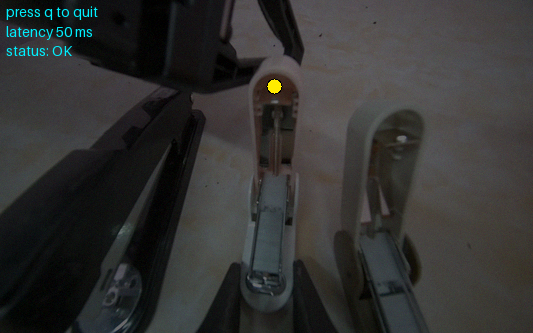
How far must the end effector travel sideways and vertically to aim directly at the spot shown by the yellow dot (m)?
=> 0.005 m right, 0.081 m up
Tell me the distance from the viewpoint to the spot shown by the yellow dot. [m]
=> 0.073 m
